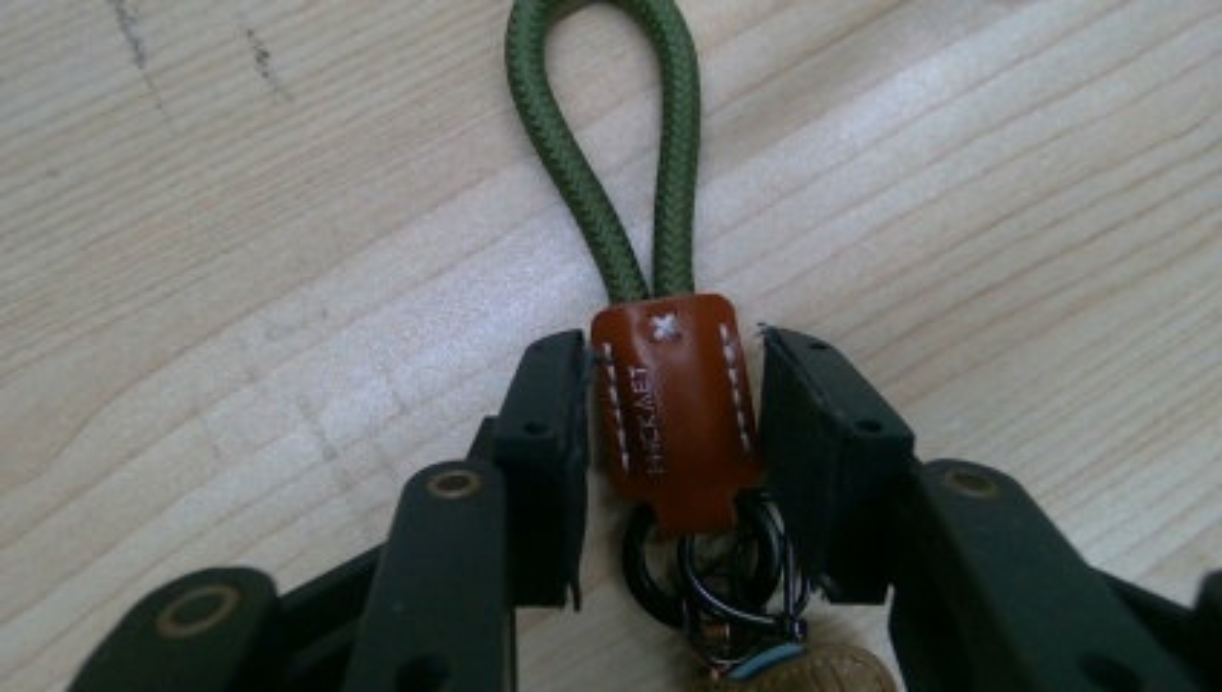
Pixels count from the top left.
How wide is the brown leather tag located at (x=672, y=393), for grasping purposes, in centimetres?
2.1 cm
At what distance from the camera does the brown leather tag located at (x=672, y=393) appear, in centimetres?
8.8 cm
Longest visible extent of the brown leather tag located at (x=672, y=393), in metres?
0.035 m
